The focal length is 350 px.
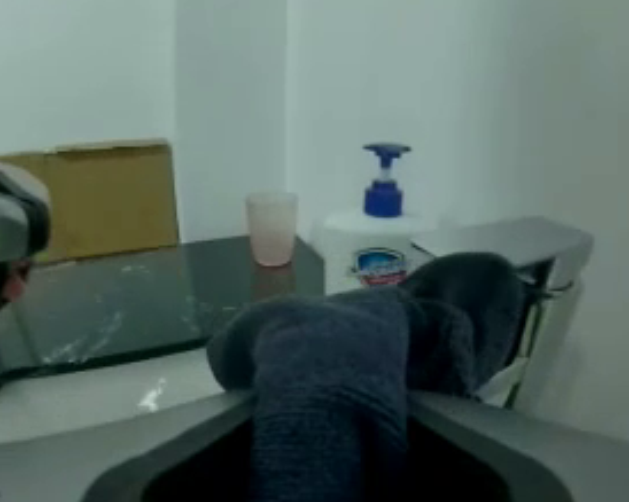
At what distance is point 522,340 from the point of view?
152mm

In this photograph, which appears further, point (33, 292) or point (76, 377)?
point (33, 292)

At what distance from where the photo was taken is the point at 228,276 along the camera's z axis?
494 mm

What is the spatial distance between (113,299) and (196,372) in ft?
0.594

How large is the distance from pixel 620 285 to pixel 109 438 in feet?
0.863

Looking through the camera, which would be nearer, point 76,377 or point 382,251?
point 382,251

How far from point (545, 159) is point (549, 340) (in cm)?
13.0

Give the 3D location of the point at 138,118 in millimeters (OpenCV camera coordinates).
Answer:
(-465, -343, 819)

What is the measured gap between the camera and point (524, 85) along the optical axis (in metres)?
0.211

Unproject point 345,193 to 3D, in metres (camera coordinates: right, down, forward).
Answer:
(0.043, -0.081, 0.479)

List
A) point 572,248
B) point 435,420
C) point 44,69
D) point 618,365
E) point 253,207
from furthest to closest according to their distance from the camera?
point 44,69 → point 253,207 → point 618,365 → point 572,248 → point 435,420

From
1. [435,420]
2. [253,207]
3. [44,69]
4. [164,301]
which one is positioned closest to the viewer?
[435,420]

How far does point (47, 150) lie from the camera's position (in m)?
0.744

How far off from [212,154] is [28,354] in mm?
433

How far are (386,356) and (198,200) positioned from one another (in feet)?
1.967

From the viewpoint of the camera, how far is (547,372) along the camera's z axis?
0.174 meters

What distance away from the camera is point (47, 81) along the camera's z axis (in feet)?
2.284

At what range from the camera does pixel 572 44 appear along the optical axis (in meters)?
0.169

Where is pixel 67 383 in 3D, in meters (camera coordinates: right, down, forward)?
(-0.240, 0.133, 0.292)

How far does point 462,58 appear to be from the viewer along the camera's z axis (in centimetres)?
25.6

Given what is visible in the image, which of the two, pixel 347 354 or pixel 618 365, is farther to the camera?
pixel 618 365

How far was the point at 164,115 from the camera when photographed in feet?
2.760

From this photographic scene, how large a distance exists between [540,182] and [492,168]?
0.045 meters
